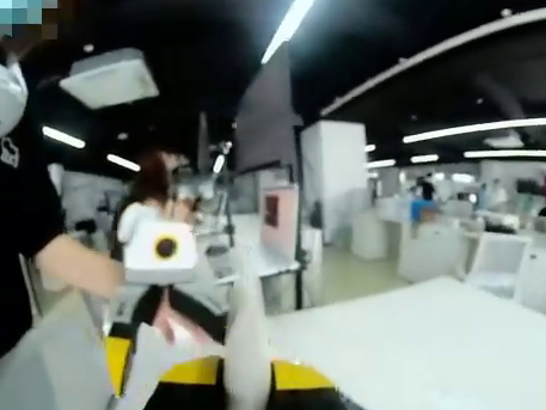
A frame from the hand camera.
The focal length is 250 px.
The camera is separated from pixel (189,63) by 260 centimetres.
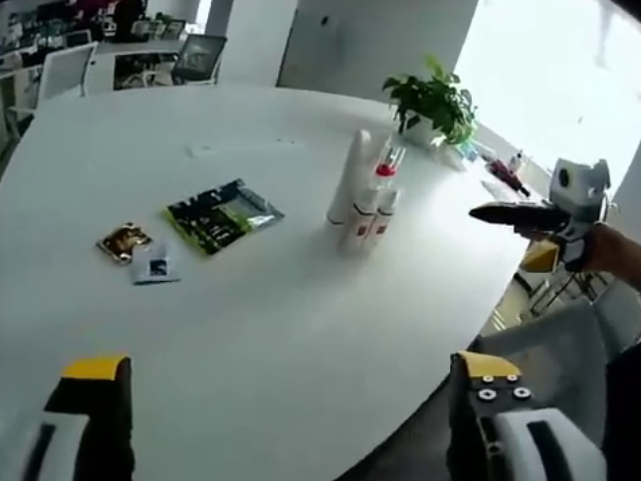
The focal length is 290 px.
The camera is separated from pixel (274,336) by 30 centimetres.
